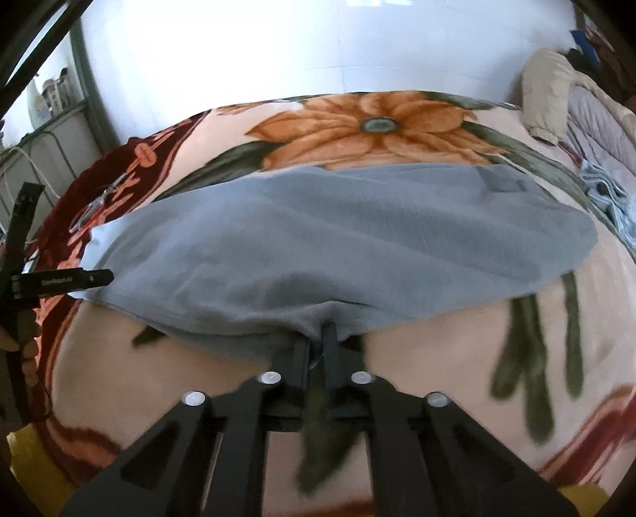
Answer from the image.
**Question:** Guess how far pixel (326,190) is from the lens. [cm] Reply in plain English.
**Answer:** 20.2 cm, roughly.

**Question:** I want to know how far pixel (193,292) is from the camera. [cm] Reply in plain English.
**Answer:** Somewhere near 16.3 cm.

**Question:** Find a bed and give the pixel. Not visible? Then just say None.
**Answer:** (457,346)

